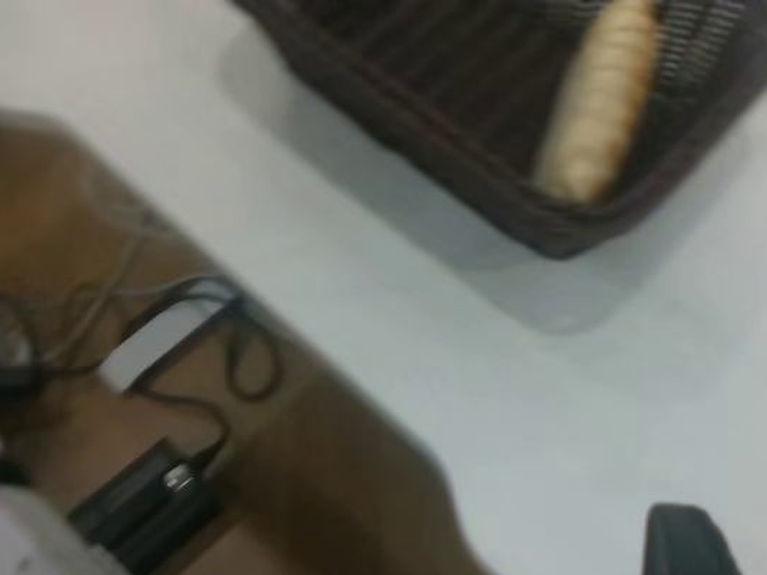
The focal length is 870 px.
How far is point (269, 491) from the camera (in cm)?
132.2
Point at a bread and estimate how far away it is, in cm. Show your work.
Pixel: (604, 95)
Endpoints: (563, 84), (641, 113)
Span in the image = sqrt((641 - 563)^2 + (113 - 84)^2) = 83 px
Physical span ≈ 4.6 cm
Depth = focal length * physical span / span in the image = 870 * 4.6 / 83 = 48.2 cm
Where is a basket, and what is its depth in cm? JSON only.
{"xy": [470, 166], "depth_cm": 40.0}
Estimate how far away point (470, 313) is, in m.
0.475
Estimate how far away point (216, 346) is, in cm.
142.7
